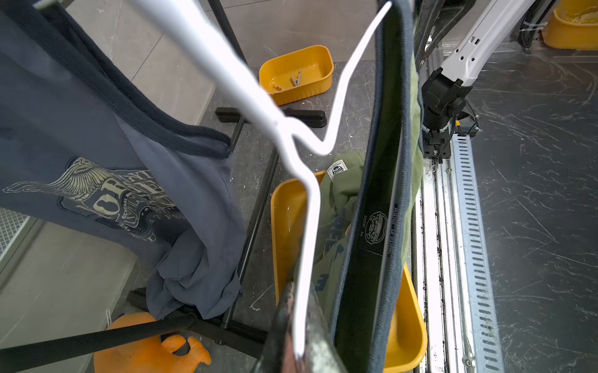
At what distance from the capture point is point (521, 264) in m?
0.397

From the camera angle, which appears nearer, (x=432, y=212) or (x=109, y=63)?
(x=109, y=63)

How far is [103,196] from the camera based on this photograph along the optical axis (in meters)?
0.317

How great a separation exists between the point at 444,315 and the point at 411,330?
0.287 feet

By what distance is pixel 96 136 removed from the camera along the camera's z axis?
0.227 m

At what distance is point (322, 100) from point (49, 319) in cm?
84.6

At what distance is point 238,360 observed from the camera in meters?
0.431

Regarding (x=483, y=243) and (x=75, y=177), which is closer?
(x=75, y=177)

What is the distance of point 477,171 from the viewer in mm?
486

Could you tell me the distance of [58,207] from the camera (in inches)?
12.49

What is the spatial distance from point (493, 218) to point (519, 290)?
0.128 m

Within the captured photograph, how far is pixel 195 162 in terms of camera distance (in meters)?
0.270

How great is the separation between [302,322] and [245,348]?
17.47 inches

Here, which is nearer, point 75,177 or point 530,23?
point 75,177

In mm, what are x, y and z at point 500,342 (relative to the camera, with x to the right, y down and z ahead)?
(346, 265, 359)

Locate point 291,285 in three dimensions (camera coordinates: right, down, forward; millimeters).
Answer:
(-3, 44, 91)

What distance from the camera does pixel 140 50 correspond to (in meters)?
0.599

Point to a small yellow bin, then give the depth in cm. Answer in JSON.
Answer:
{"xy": [296, 74], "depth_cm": 76.2}
